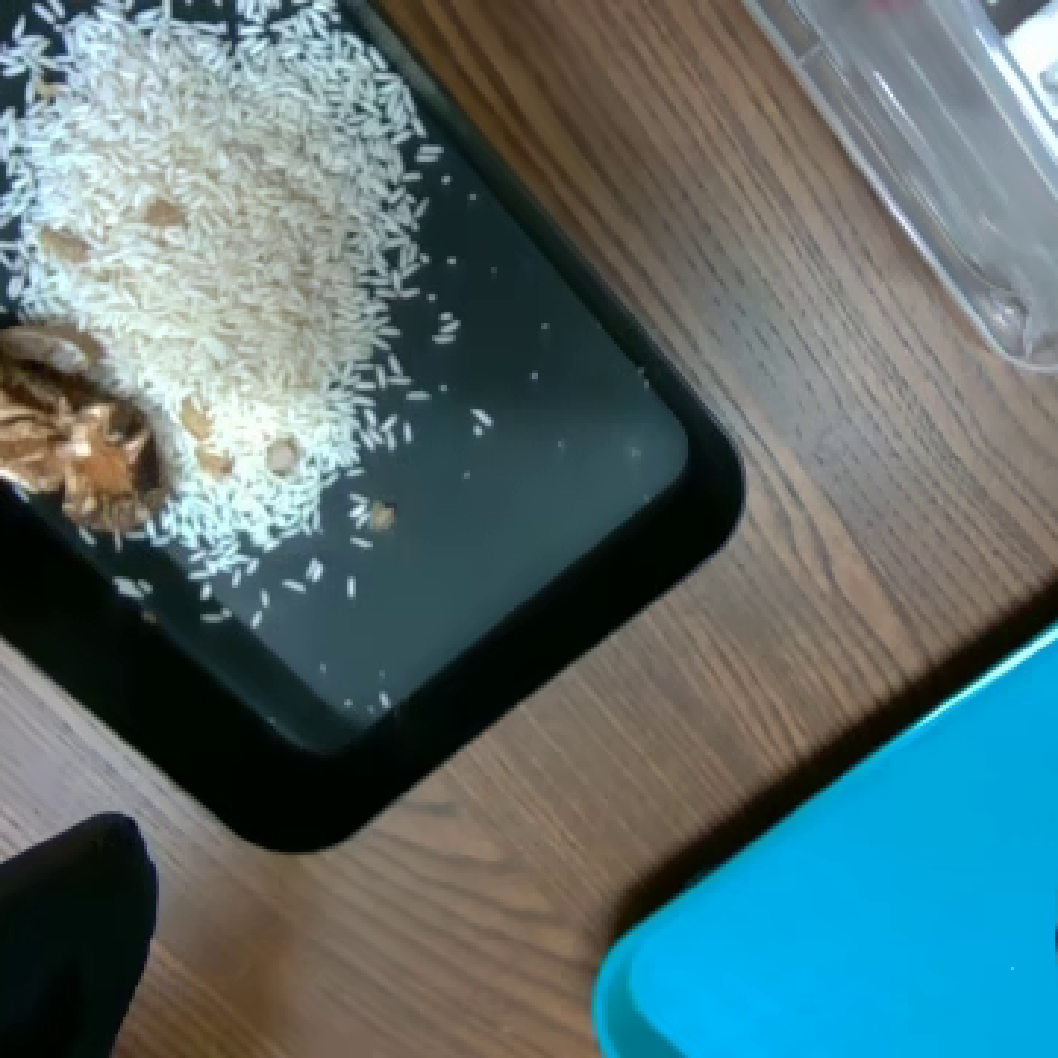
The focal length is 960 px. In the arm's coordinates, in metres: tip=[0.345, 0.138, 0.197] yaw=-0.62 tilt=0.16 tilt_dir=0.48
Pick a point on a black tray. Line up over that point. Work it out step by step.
Black tray: pixel (565, 512)
Spot straight below the gripper: (563, 436)
Offset right in the image ≈ 0.000 m
Offset up in the image ≈ -0.024 m
Image right, in the arm's axes = (cos(yaw), sin(yaw)) = (cos(-0.62), sin(-0.62)) = (0.814, -0.581)
Image up, in the arm's axes = (-sin(yaw), cos(yaw)) = (0.581, 0.814)
Move = offset right · image right + offset up · image up = 0.000 · (0.814, -0.581) + (-0.024) · (0.581, 0.814) = (-0.014, -0.020) m
Target = tip + move = (0.345, 0.138) + (-0.014, -0.020) = (0.331, 0.118) m
Distance to move = √((-0.014)² + (-0.020)²) = 0.024 m
Lined up already (within 0.02 m)? 0.024 ≥ 0.02, so no
